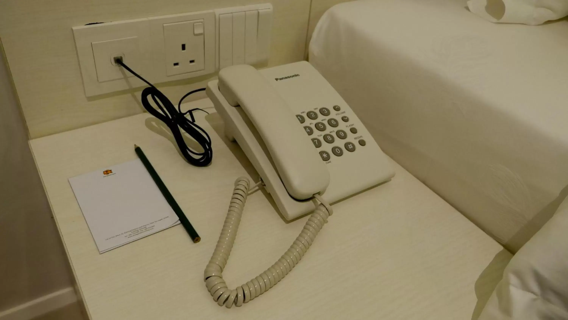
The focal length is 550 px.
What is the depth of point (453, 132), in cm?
60.9
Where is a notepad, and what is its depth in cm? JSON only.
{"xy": [122, 204], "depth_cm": 58.9}
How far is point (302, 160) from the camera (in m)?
0.569
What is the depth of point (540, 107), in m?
0.550
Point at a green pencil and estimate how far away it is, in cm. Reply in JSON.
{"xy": [168, 195], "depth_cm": 60.0}
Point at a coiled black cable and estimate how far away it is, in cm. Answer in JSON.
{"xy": [177, 120], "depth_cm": 64.9}
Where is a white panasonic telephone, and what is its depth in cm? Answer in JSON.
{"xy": [289, 158], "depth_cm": 56.5}
